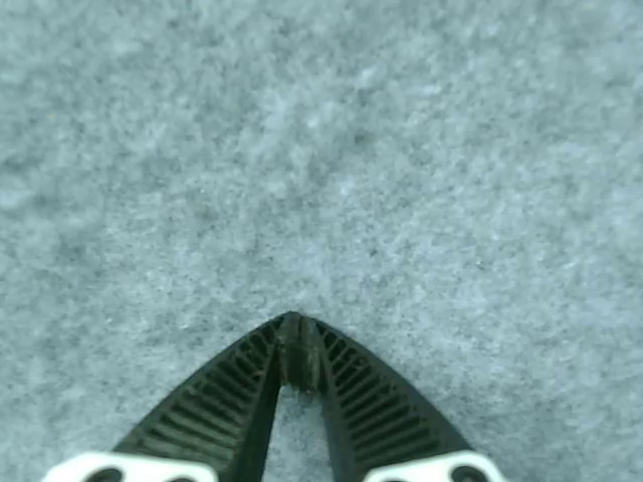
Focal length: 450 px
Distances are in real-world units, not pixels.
<question>Could you work out the distance between the spot at pixel <407, 424> and the spot at pixel <264, 245>?</question>
<answer>51 millimetres</answer>
<question>So is the spot at pixel <296, 417> further from the camera than 50 millimetres, would you say? Reply YES or NO.</question>
<answer>YES</answer>
<question>So which is further, the spot at pixel <459, 370> or the spot at pixel <407, 424>?</question>
<answer>the spot at pixel <459, 370></answer>
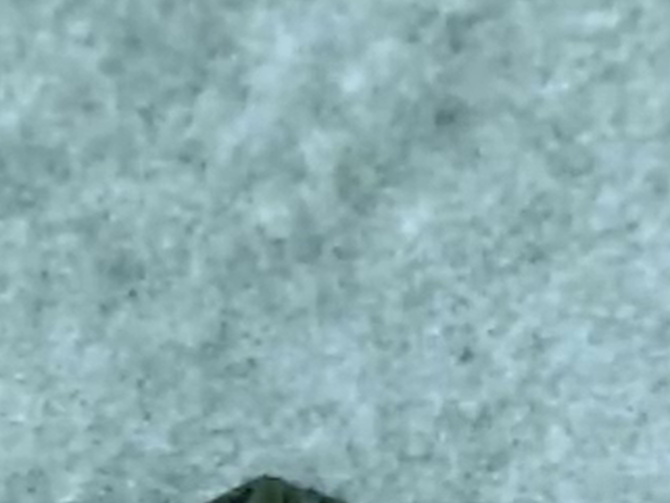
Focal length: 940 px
<question>Could you work out the distance between the spot at pixel <343, 491> and the spot at pixel <489, 236>?</question>
<answer>35 millimetres</answer>
<question>So is the spot at pixel <501, 74> further from the camera than 200 millimetres, would you say? Reply YES or NO.</question>
<answer>NO</answer>
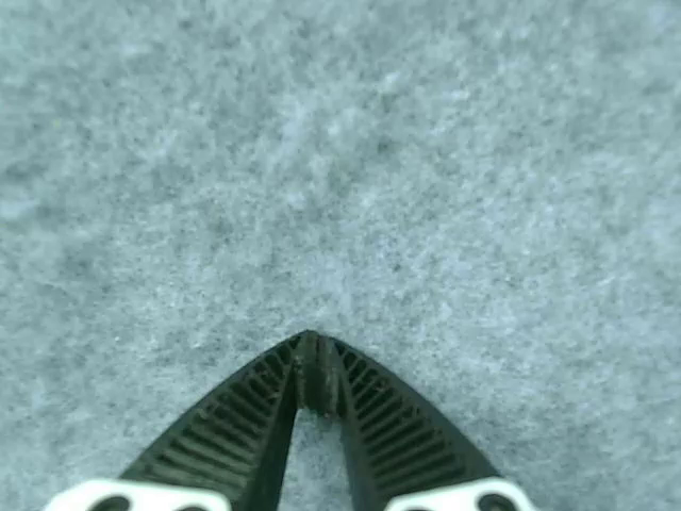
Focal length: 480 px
<question>Could you work out the distance between the spot at pixel <318, 227> and the spot at pixel <82, 108>?</question>
<answer>56 millimetres</answer>
<question>So is the spot at pixel <118, 76> further from the camera than 200 millimetres, would you say? Reply YES or NO.</question>
<answer>NO</answer>
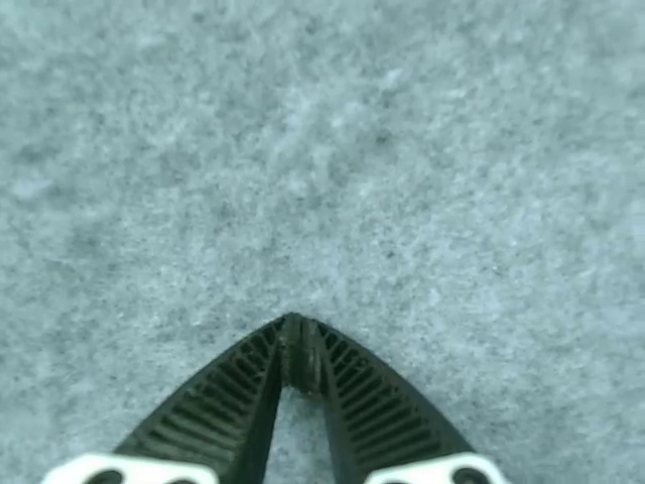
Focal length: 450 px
<question>Could you work out the distance between the spot at pixel <479, 31> and the spot at pixel <290, 218>?</question>
<answer>57 millimetres</answer>
<question>So is the spot at pixel <278, 414> further from the camera than 200 millimetres, would you say? Reply YES or NO.</question>
<answer>NO</answer>
